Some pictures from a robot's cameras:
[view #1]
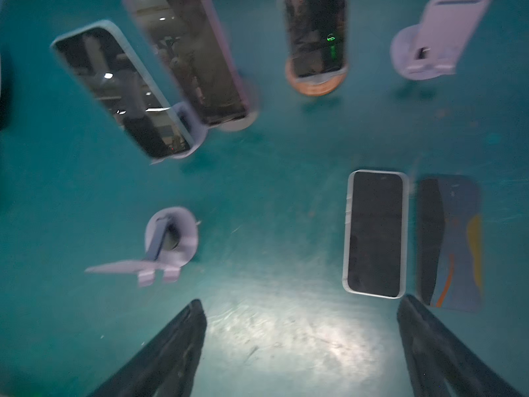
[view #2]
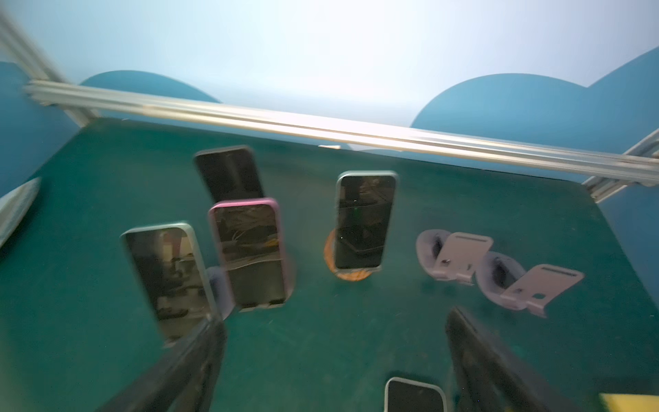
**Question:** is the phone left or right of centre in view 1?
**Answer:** right

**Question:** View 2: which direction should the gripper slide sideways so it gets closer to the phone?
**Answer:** left

